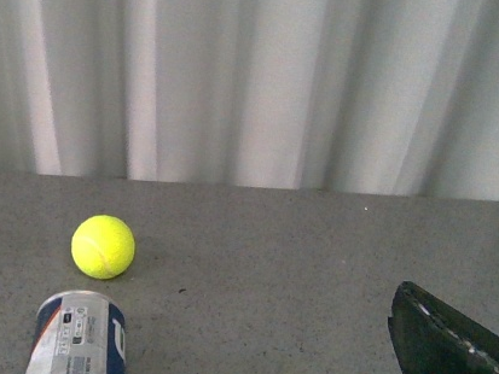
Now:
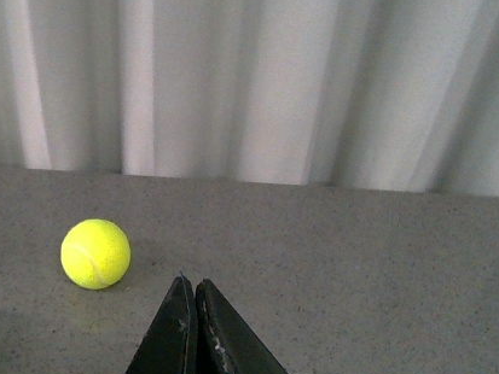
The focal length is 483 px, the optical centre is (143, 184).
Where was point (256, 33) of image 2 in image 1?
[250, 47]
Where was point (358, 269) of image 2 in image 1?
[344, 263]
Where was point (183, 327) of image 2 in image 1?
on the gripper
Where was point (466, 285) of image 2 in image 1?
[444, 277]
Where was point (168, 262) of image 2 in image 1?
[169, 256]
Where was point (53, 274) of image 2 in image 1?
[64, 266]
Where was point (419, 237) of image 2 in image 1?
[403, 234]
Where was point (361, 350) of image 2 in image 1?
[345, 332]
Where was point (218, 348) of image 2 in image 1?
on the gripper
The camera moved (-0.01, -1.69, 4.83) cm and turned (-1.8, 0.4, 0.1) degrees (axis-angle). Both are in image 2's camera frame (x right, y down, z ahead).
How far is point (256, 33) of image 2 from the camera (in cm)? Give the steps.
In image 1: (250, 47)
Lens distortion: small
With the camera's turn undone = (250, 47) rotated by (1.8, -0.4, -0.1) degrees = (247, 30)
Disparity in x = 247 - 256 = -9 px, too small to triangulate
Depth by eye ~ 57.1 cm
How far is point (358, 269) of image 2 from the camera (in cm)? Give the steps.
In image 1: (344, 263)
Lens distortion: small
With the camera's turn undone = (344, 263) rotated by (1.8, -0.4, -0.1) degrees = (339, 247)
Disparity in y = 247 - 269 = -22 px
Pixels from centre = 247 - 184 = 63 px
Depth = (focal length * move down - pixels from centre * move ahead) / disparity = (483 * (-1.69) - 63 * 4.83) / (-22) = (-816.27 - 304.29) / (-22) = -1120.56 / (-22) = 50.9 cm
